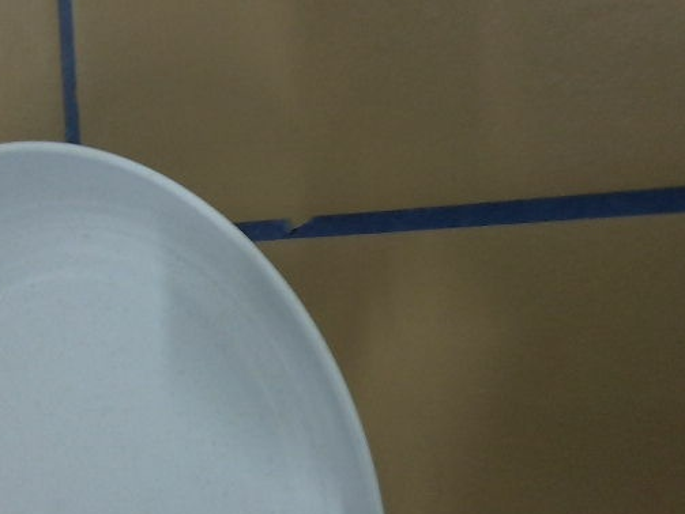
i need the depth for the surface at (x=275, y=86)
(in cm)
Approx. 29.8 cm
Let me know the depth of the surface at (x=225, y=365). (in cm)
Approx. 18.2 cm
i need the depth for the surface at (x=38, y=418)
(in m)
Approx. 0.195 m
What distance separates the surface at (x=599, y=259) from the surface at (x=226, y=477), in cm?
Approx. 16.4 cm
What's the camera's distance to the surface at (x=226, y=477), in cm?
Approx. 18.1 cm
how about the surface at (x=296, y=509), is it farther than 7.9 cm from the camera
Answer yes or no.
Yes
